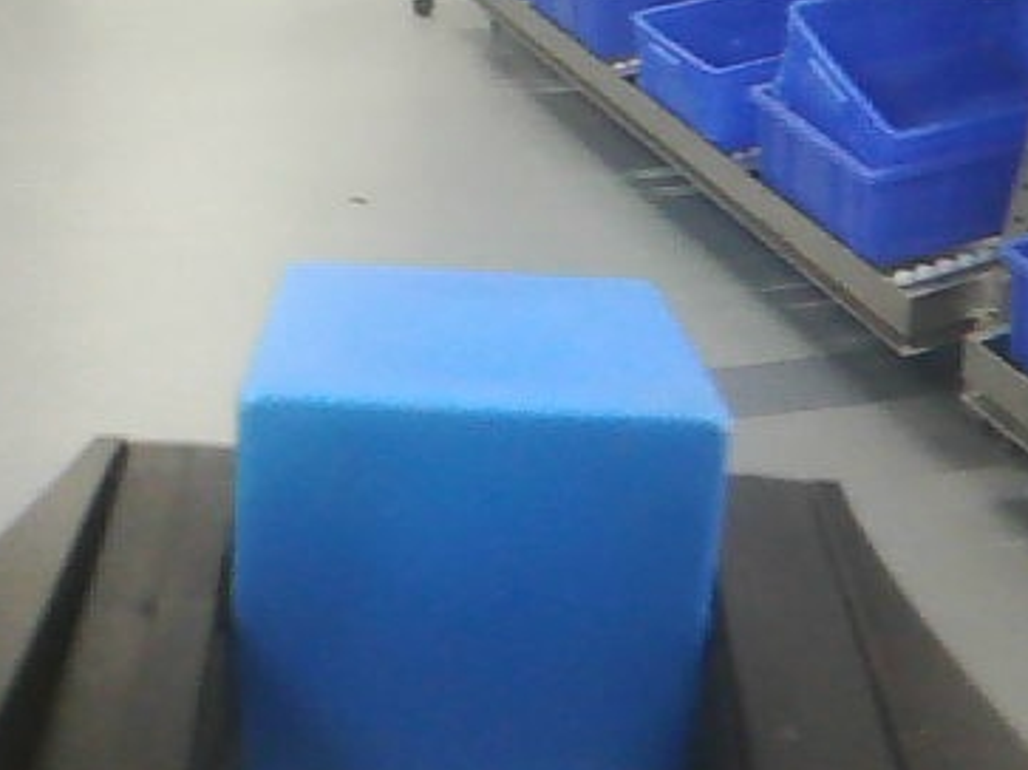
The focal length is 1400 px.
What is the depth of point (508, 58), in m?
3.23
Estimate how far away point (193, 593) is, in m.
0.10
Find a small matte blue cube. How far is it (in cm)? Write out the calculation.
Location: (482, 491)
Edge pixels: (240, 540), (715, 564)
Size in pixels = √((715 - 240)² + (564 - 540)²) = 476 px
Physical size ≈ 3.3 cm
Depth = focal length · physical size / size in pixels = 1400 · 3.3 / 476 = 9.7 cm
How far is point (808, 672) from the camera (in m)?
0.09
